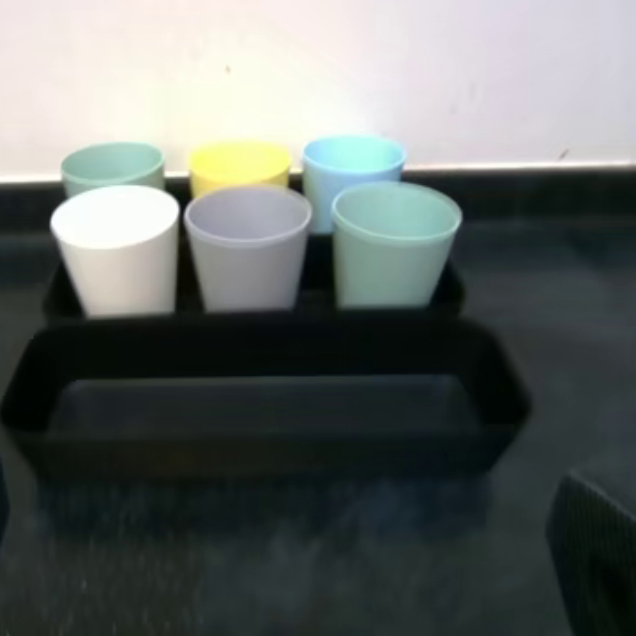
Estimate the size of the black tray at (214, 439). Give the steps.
Real size: about 26.2 cm
Edges: (4, 397), (523, 391)
Size in the image = sqrt((523 - 4)^2 + (397 - 391)^2) = 519 px
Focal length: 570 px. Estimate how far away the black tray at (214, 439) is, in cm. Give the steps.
Depth = focal length * real size / size in the image = 570 * 26.2 / 519 = 28.8 cm
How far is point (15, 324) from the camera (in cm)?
40.1
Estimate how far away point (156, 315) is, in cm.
33.7
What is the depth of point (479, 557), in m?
0.258
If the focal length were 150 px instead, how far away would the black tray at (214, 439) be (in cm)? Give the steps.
Depth = focal length * real size / size in the image = 150 * 26.2 / 519 = 7.6 cm
